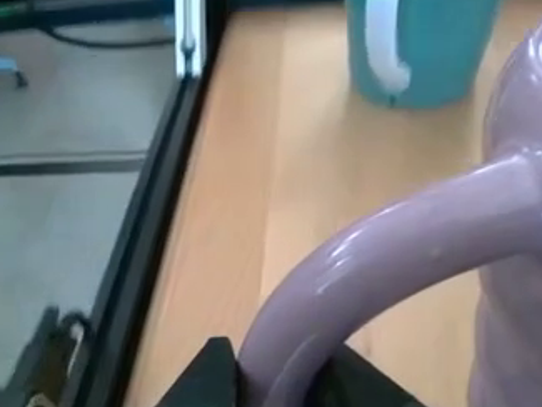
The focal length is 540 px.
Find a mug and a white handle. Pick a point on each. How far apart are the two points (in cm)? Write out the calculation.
Mug: at (421, 15), depth ≈ 28.3 cm
White handle: at (391, 69), depth ≈ 29.5 cm
Offset in the image plane ≈ 2.6 cm
Depth offset = 29.5 − 28.3 = 1.2 cm
Total distance = √(offset in the image plane² + depth offset²) = √(2.6² + 1.2²) = 2.9 cm
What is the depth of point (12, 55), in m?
2.457
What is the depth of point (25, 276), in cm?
145.0
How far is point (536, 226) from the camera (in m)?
0.072
